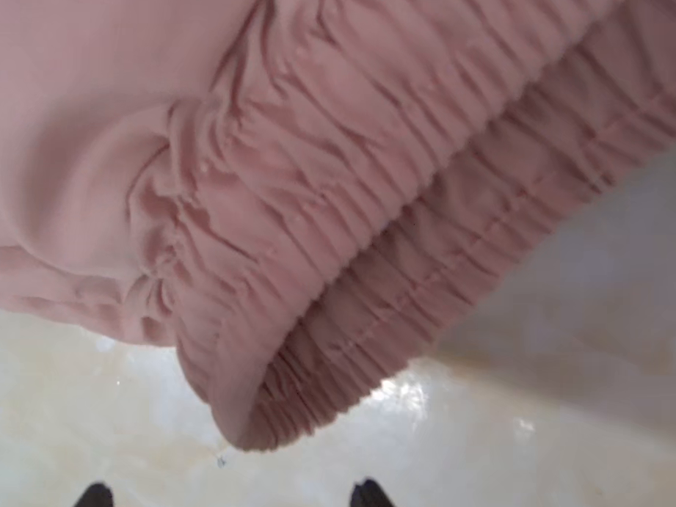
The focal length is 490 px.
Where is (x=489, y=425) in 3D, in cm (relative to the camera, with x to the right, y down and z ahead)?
(3.6, 4.1, 14.0)

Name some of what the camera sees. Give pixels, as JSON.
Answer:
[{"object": "waistband", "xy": [404, 171]}]

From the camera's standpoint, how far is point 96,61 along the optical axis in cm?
9.9

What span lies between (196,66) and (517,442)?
11.7cm

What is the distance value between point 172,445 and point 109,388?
0.088 feet

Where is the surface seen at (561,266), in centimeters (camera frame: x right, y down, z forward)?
(4.9, 0.2, 12.8)

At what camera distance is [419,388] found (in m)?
0.140

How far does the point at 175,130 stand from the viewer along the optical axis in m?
0.103

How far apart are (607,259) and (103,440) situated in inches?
6.06

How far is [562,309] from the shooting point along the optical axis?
0.131 m

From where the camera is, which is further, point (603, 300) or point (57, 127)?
point (603, 300)

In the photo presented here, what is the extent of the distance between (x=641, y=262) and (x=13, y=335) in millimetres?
180

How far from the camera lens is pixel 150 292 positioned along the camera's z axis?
0.129 meters

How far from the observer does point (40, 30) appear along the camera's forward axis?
0.097 m

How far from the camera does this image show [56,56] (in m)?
0.098

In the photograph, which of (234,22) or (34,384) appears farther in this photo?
(34,384)

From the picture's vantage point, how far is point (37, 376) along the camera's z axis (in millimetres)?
156
